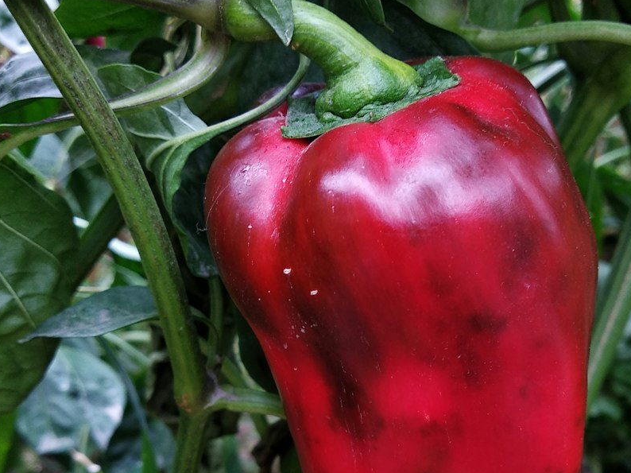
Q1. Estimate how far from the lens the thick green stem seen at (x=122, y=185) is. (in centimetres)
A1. approximately 21 centimetres

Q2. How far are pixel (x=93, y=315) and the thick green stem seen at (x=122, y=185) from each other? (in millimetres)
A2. approximately 41 millimetres

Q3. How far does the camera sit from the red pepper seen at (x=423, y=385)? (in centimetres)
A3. approximately 20 centimetres

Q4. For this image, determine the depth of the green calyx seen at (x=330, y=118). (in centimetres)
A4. approximately 21 centimetres

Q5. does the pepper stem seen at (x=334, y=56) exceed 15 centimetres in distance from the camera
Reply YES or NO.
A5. YES

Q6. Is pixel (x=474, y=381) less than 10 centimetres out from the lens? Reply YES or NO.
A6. NO

